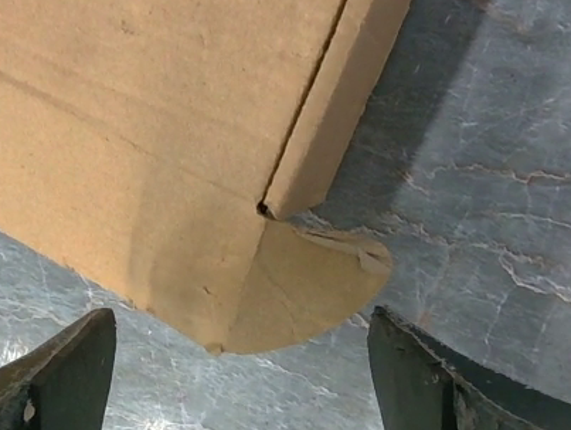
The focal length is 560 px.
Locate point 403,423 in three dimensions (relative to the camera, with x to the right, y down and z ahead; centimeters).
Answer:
(2.5, 4.5, 11.7)

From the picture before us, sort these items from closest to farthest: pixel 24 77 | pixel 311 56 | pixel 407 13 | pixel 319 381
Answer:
pixel 311 56
pixel 24 77
pixel 407 13
pixel 319 381

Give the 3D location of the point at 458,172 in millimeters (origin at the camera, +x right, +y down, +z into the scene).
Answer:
(51, -12, 168)

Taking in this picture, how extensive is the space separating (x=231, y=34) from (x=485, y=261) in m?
0.099

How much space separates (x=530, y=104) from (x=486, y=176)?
23 millimetres

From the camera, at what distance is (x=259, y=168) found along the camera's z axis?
13.0cm

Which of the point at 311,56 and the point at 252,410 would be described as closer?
the point at 311,56

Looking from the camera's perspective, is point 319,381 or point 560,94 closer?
point 560,94

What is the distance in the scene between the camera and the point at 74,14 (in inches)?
5.52

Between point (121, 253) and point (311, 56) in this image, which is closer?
point (311, 56)

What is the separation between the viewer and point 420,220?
0.173 m

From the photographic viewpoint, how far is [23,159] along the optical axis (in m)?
0.155

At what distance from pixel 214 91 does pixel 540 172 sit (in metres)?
0.095

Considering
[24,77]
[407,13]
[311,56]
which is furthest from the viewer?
[407,13]

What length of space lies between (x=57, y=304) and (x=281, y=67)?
0.480 ft

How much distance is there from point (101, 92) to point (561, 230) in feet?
0.433

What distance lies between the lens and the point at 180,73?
0.133 m

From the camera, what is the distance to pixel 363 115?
6.86 inches

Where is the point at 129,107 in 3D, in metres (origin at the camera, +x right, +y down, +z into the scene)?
(-0.039, -0.027, 0.138)

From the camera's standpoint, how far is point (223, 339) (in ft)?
0.496

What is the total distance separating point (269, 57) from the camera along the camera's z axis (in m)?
0.127

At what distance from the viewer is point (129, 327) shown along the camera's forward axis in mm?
208

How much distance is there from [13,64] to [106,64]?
0.097 feet
